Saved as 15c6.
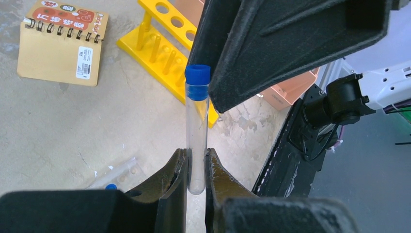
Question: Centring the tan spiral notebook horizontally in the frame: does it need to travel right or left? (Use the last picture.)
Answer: right

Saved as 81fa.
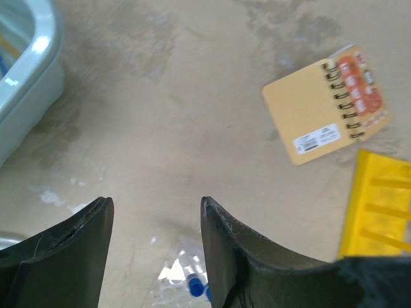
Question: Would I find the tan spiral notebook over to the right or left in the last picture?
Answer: right

